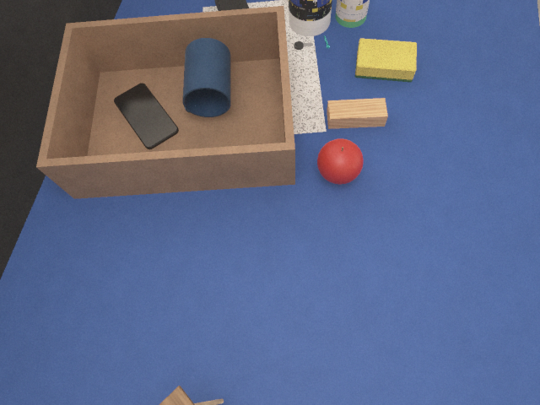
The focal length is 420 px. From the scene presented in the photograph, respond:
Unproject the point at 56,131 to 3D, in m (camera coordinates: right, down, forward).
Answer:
(-0.350, -0.117, 0.682)

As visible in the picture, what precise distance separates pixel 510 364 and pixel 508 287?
0.113 metres

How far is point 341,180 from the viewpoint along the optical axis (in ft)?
2.268

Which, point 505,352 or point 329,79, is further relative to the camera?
point 329,79

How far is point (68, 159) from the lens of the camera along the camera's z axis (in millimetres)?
646

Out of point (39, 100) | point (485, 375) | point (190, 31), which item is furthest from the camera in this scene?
point (39, 100)

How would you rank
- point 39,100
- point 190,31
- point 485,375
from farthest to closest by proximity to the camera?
1. point 39,100
2. point 190,31
3. point 485,375

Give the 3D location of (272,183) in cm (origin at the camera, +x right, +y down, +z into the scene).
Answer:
(0.5, -3.3, 73.1)

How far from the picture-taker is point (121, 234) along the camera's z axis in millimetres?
721

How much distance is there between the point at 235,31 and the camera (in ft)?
2.569

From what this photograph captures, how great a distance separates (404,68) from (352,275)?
1.329 feet

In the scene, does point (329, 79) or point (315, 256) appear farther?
point (329, 79)

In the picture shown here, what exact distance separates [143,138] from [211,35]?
0.235 metres

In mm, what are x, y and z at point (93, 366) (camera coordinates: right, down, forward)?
(-270, 250, 636)

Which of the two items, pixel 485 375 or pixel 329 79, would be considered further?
pixel 329 79

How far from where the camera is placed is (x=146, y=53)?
824 millimetres

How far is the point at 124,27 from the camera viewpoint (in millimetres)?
763

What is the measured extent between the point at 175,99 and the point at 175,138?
0.093m

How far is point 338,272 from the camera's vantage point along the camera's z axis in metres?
0.672

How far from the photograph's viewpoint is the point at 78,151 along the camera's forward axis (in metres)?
0.754

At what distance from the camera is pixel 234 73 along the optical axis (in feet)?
2.767

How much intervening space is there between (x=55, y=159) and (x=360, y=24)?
649mm

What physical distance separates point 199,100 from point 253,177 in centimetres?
20.2
